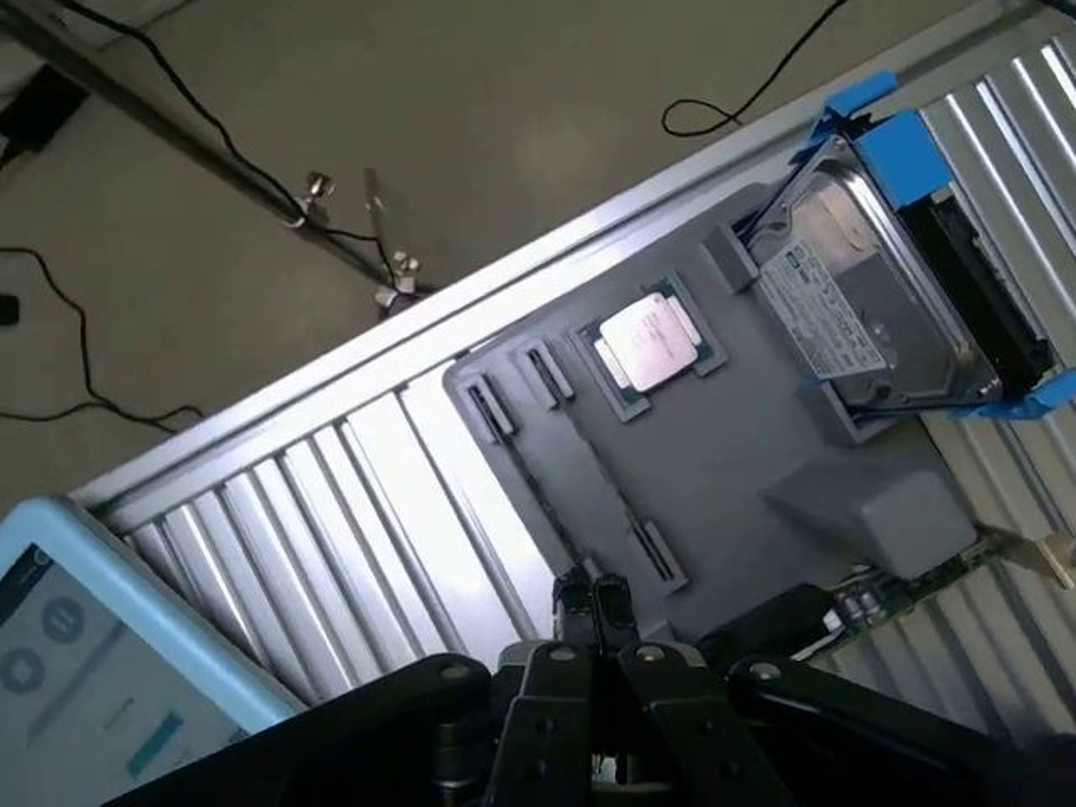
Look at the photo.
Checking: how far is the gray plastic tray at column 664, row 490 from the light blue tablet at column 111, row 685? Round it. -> Approximately 30 cm
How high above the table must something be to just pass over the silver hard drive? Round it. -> Approximately 15 cm
